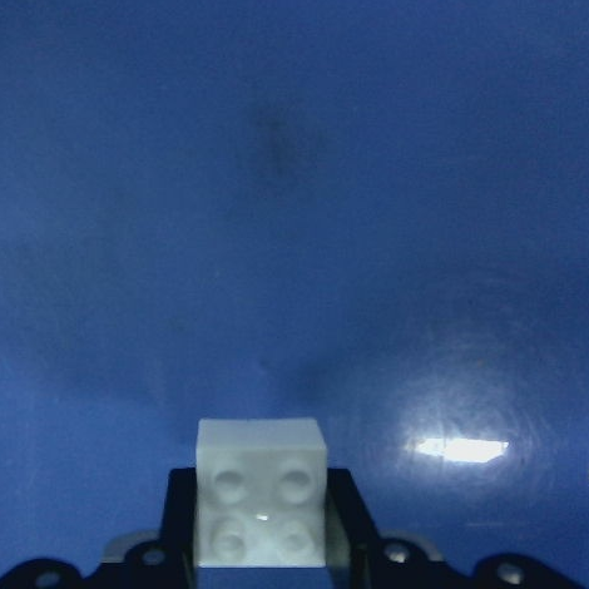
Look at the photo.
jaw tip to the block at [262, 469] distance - 2.3 centimetres.
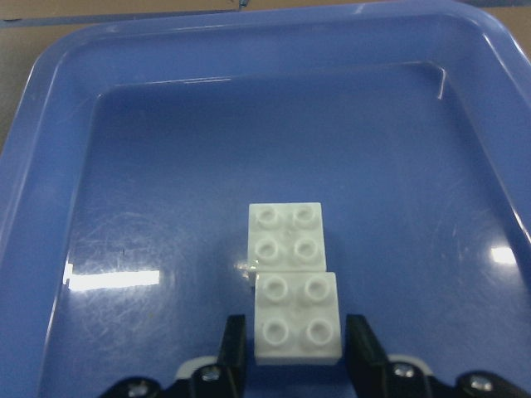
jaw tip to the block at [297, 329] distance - 1.9 centimetres.
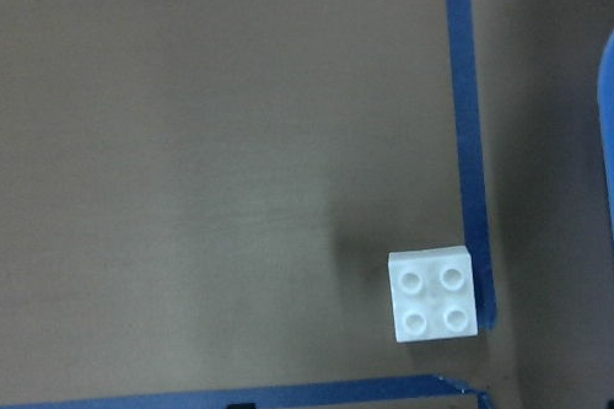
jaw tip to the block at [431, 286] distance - 6.4 centimetres.
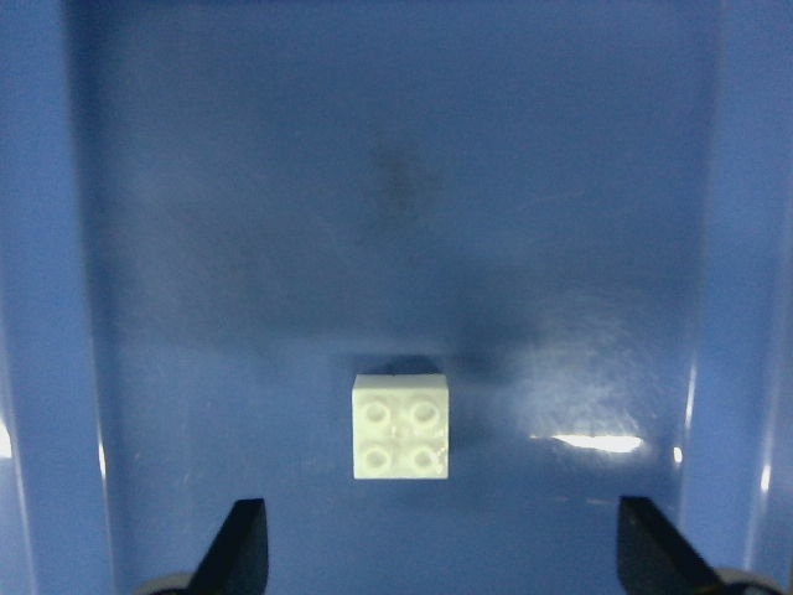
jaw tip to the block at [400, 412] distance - 3.9 centimetres.
